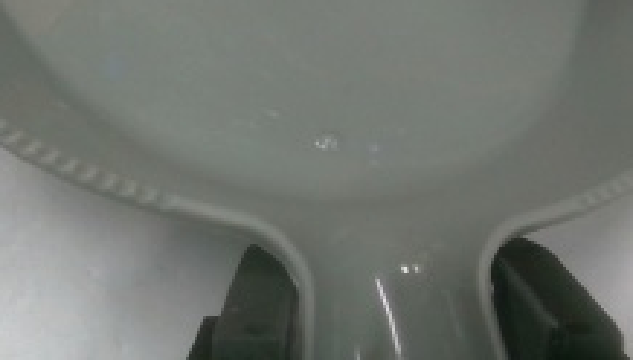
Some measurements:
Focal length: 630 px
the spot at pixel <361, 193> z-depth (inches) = 4.3
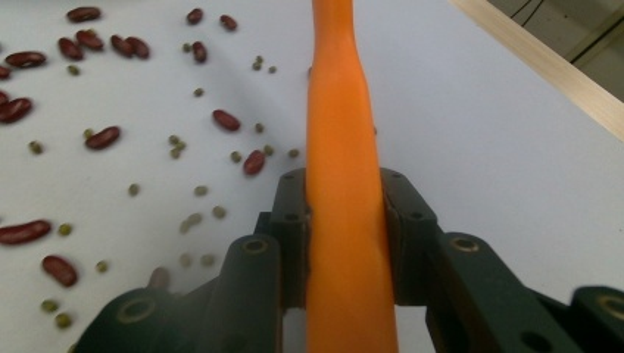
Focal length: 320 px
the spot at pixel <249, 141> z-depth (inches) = 6.6
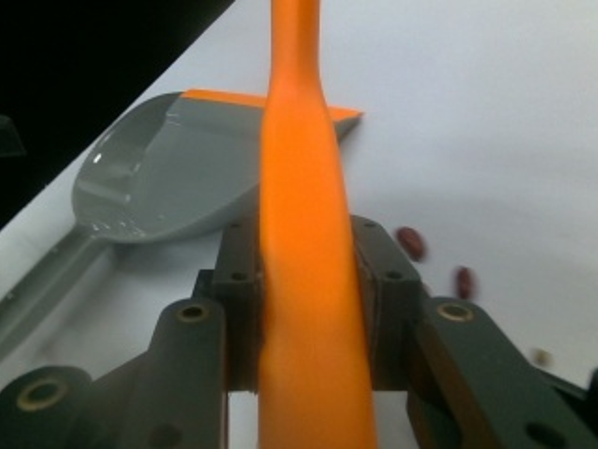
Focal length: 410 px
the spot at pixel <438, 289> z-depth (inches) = 6.6
